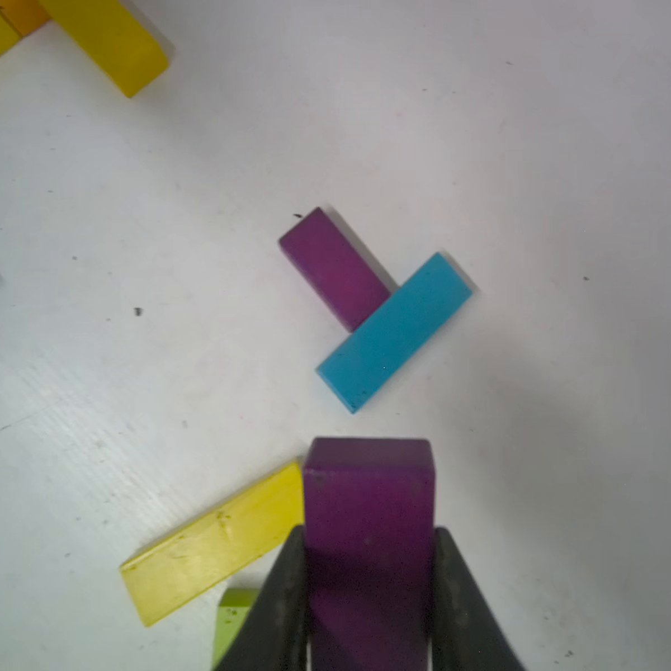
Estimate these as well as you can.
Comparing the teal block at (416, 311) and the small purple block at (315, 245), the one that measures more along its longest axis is the teal block.
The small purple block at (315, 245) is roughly thirty millimetres across.
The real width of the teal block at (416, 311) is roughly twenty-nine millimetres.
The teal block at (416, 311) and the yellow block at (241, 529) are one hundred thirty-four millimetres apart.
